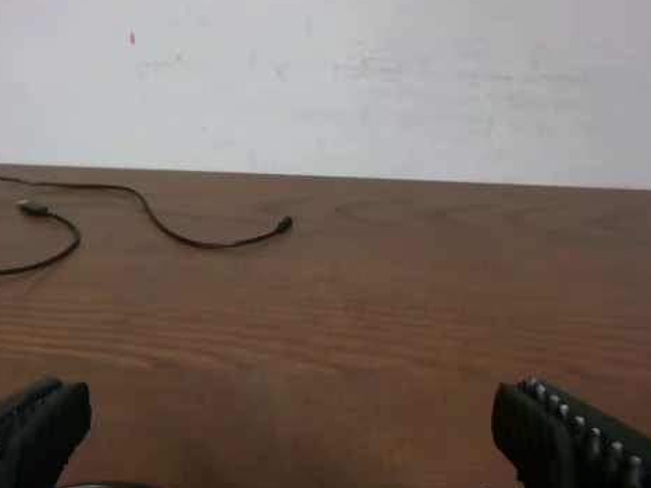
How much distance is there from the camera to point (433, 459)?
27.2 cm

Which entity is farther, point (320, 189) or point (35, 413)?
point (320, 189)

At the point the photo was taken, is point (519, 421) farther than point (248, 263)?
No

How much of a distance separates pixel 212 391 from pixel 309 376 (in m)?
0.07

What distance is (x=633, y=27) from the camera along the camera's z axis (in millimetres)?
546

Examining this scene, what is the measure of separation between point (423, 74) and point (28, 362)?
50.7cm

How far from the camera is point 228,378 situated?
1.012 feet

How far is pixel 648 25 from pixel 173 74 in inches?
22.15

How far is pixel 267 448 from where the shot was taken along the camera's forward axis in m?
0.27

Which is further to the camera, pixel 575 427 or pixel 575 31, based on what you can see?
pixel 575 31

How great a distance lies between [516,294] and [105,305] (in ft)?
1.18

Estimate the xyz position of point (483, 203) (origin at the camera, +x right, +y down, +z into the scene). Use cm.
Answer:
(19.7, -5.1, 58.2)

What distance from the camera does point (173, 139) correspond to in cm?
58.2

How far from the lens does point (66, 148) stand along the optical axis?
0.58 m

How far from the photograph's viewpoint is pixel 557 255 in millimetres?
489

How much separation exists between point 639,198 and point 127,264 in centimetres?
64.7

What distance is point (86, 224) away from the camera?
468 mm

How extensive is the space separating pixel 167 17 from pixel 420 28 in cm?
29.5

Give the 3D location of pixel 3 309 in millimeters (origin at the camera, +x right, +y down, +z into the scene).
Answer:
(-261, 53, 346)

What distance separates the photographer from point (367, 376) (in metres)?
0.32

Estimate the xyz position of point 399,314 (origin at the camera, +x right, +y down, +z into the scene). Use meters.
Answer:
(0.061, 0.059, 0.384)

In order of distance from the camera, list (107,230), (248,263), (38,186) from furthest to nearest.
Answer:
(38,186), (107,230), (248,263)

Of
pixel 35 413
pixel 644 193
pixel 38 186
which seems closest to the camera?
pixel 35 413
